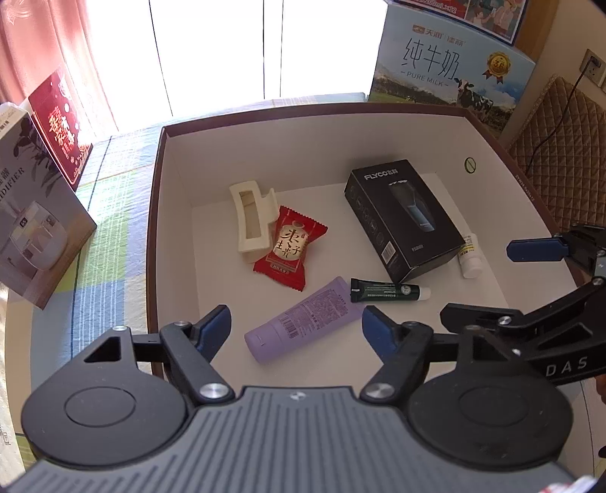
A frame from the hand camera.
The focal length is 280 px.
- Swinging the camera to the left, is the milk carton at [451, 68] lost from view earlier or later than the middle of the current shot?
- Earlier
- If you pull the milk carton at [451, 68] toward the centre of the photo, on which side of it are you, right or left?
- Left
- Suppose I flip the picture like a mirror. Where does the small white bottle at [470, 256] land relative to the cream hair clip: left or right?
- Left
